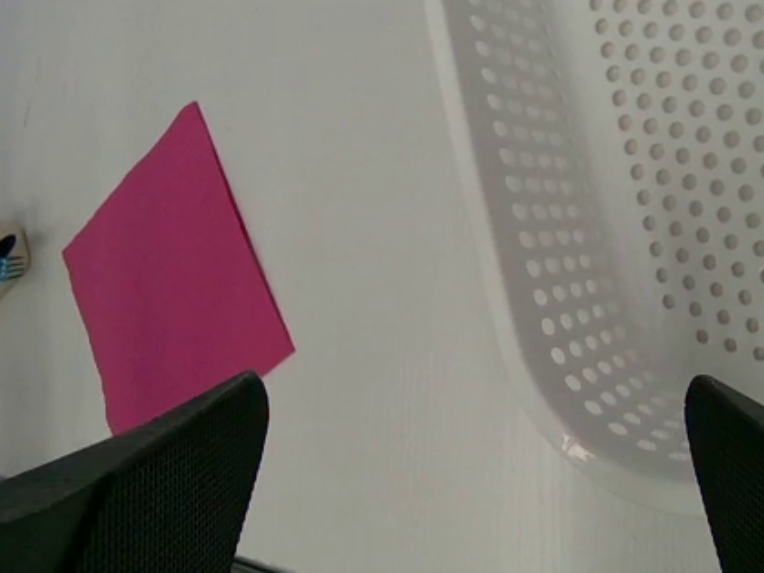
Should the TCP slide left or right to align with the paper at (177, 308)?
I'd say left.
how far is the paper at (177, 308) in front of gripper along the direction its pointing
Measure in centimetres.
Roughly 23.0 cm ahead of the tips.
